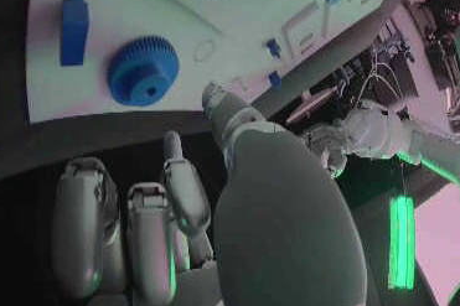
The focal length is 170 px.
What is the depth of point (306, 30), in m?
0.180
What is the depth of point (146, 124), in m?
0.234
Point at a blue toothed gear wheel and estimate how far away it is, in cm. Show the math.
Location: (144, 69)
Opposite edges: (143, 37), (143, 105)
Span in the image = 105 - 37 = 68 px
Real span: about 4.7 cm
Depth = focal length * real span / span in the image = 170 * 4.7 / 68 = 11.8 cm
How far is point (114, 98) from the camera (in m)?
0.118
